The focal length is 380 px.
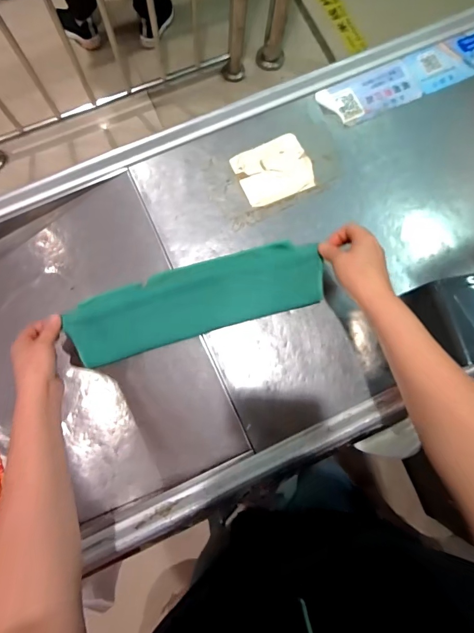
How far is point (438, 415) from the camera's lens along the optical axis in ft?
1.25

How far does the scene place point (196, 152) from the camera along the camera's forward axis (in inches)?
23.11

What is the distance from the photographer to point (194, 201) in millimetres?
581

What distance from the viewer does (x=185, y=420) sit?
0.56 m

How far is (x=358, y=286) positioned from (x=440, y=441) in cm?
17.1

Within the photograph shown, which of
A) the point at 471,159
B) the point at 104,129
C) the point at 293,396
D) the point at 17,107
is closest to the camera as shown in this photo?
the point at 293,396

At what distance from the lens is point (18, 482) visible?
1.230ft

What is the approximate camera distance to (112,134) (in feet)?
4.72

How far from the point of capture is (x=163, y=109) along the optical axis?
1.47m

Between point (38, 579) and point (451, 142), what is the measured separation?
773mm

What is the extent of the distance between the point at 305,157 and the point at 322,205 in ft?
0.28

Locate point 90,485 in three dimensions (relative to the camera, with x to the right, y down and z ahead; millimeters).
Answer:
(-214, 242, 564)

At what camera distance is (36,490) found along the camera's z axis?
37.7 cm

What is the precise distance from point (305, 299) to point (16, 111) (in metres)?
1.37

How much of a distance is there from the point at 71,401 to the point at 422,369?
0.47 m

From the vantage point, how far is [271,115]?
0.60 meters

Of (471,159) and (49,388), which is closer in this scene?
(49,388)

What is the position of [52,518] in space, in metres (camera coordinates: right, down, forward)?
(-0.178, 0.191, 0.374)

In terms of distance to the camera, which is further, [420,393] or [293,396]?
[293,396]

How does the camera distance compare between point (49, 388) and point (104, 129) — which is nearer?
point (49, 388)

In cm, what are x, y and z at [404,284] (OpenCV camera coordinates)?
(25.1, -5.1, 59.2)

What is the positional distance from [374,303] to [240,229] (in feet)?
0.78

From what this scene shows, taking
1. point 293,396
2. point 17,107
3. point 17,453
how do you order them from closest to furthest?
point 17,453
point 293,396
point 17,107
